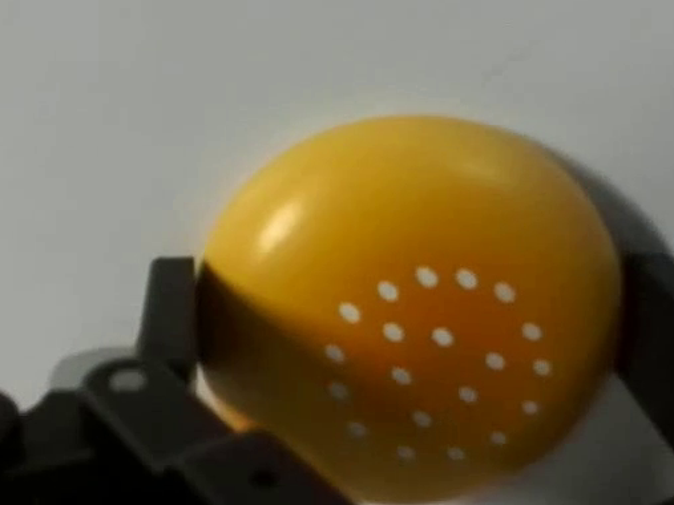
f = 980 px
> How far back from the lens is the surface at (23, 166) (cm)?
About 15.6 cm.
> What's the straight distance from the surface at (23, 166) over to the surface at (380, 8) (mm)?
About 63 mm.
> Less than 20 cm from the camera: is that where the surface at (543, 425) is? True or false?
True.
